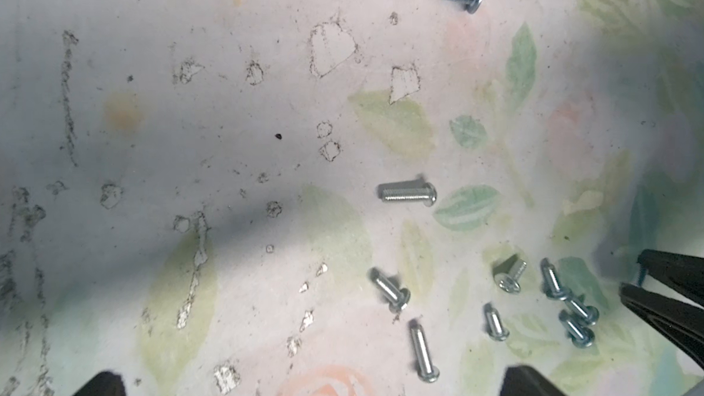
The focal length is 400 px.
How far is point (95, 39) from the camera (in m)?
0.131
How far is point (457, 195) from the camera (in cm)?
18.2
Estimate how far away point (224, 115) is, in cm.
14.6
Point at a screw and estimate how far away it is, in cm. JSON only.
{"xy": [427, 371], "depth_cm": 18.2}
